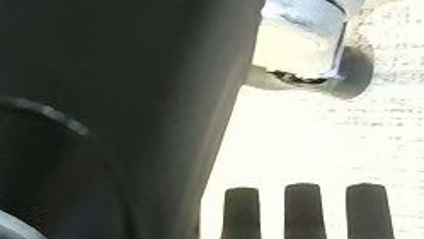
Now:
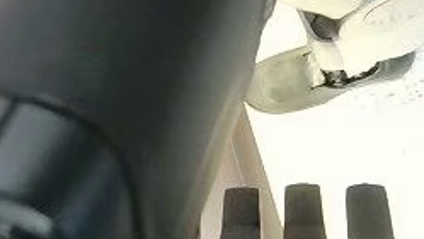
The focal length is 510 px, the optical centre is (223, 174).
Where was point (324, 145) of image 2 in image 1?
[255, 131]
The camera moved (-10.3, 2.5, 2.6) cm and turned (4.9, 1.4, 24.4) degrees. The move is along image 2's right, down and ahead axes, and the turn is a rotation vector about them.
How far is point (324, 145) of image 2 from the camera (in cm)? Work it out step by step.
In image 1: (255, 131)
Lens distortion: small
With the camera's turn undone = (255, 131) rotated by (-4.9, -1.4, -24.4) degrees = (231, 167)
Disparity in x = 231 - 324 = -93 px
Pixels from centre = 231 - 223 = 8 px
Depth = (focal length * move right - pixels from centre * move ahead) / disparity = (510 * (-10.3) - 8 * 2.6) / (-93) = (-5253 - 20.8) / (-93) = -5273.8 / (-93) = 56.7 cm
